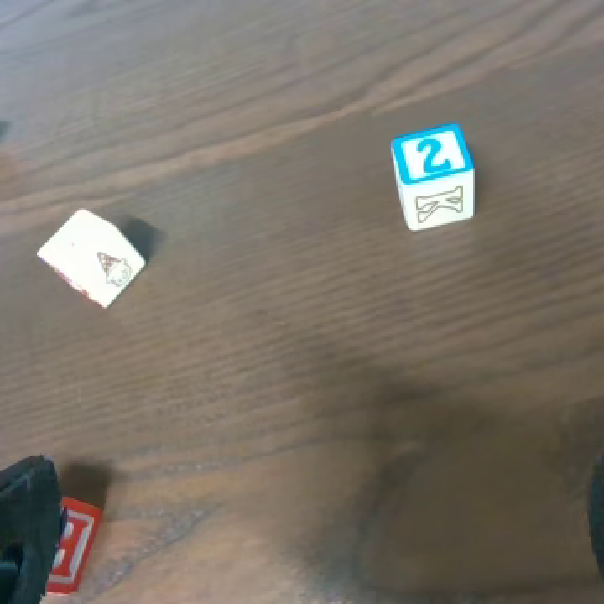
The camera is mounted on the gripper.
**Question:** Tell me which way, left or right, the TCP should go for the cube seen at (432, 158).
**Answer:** right

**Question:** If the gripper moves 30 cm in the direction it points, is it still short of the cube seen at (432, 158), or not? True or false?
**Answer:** False.

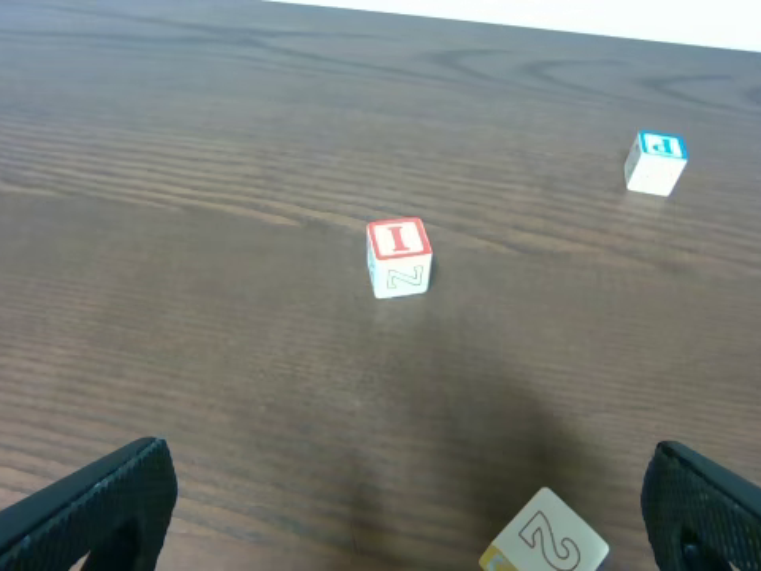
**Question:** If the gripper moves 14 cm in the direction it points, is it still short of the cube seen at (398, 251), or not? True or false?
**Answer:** True.

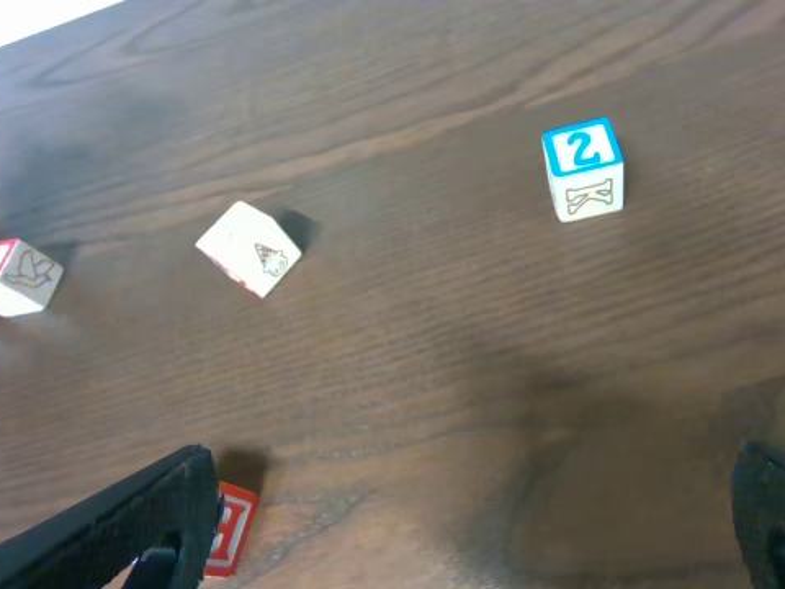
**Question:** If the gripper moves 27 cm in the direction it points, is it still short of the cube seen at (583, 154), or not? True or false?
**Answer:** False.

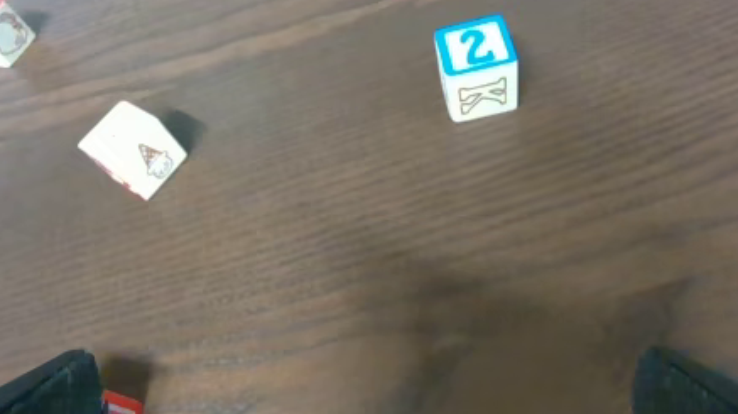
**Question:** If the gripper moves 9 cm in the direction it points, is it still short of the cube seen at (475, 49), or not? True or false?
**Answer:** True.

